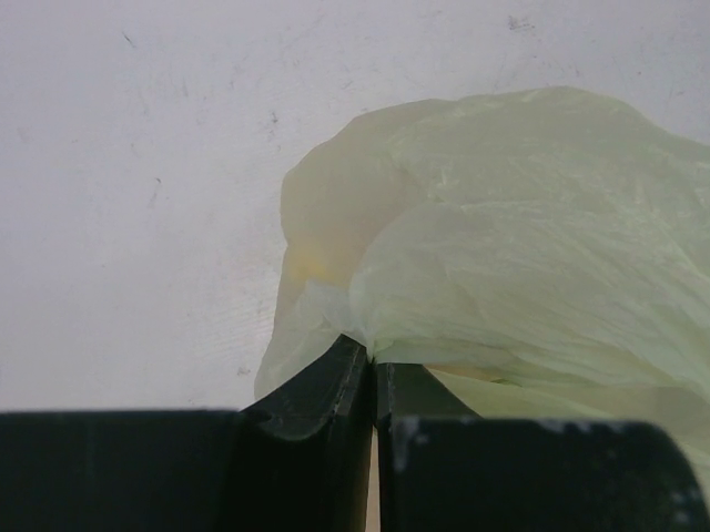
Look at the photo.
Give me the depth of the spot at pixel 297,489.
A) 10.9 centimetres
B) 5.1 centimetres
B
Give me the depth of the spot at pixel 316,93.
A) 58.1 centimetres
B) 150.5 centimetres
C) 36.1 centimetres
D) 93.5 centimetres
C
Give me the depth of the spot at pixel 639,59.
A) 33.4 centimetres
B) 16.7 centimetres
A
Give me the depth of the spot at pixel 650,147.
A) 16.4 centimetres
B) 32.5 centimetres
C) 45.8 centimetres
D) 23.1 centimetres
B
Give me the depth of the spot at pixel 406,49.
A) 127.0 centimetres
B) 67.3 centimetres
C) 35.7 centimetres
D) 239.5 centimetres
C
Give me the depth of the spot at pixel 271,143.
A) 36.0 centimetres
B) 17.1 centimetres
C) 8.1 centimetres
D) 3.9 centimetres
A
